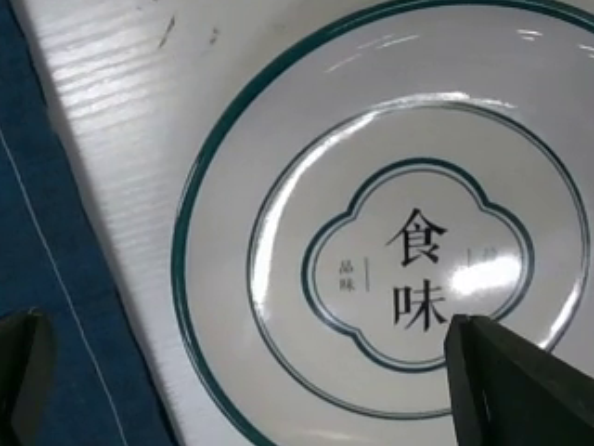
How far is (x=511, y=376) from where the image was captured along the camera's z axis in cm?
11.7

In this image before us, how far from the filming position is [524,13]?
228 mm

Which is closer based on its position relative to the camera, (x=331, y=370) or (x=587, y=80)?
(x=587, y=80)

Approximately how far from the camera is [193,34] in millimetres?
226

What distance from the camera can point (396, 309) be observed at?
260 mm

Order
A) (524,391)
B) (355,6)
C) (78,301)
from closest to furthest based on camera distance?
(524,391) → (355,6) → (78,301)

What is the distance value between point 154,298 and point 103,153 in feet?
0.178

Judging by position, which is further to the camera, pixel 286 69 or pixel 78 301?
pixel 78 301

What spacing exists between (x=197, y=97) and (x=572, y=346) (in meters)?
0.161

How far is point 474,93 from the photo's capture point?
23.6cm

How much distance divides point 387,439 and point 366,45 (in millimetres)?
147

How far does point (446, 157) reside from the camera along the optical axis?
242 millimetres

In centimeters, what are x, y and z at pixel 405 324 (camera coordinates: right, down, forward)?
(3.9, 3.6, 26.2)

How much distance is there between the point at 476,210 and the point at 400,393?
0.245ft

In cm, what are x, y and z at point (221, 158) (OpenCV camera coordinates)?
(-2.5, -2.1, 23.9)

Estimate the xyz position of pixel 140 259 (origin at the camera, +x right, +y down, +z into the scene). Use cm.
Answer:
(-5.4, 1.3, 25.0)

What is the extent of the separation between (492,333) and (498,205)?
0.409 ft

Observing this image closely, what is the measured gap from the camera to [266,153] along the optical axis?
239 millimetres

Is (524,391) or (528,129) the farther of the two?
(528,129)

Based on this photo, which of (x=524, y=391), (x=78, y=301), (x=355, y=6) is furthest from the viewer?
(x=78, y=301)

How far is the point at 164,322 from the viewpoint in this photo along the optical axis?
0.848 feet

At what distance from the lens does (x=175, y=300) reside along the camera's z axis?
0.240 m

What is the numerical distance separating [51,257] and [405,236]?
0.122 metres
